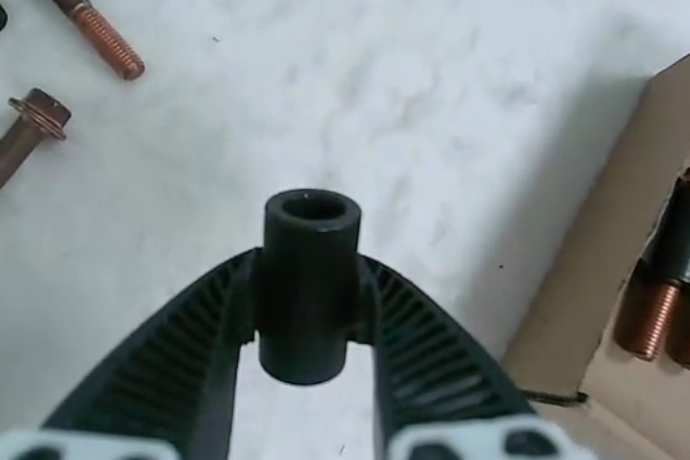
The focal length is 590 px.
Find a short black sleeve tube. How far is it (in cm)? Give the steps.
Location: (310, 299)
Endpoints: (302, 385), (311, 190)
Size in pixels = √((311 − 302)² + (385 − 190)²) = 195 px
Actual size ≈ 4.2 cm
Depth = focal length × actual size / size in pixels = 590 × 4.2 / 195 = 12.7 cm
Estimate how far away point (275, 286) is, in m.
0.121
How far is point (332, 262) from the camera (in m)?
0.117
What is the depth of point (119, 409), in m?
0.084
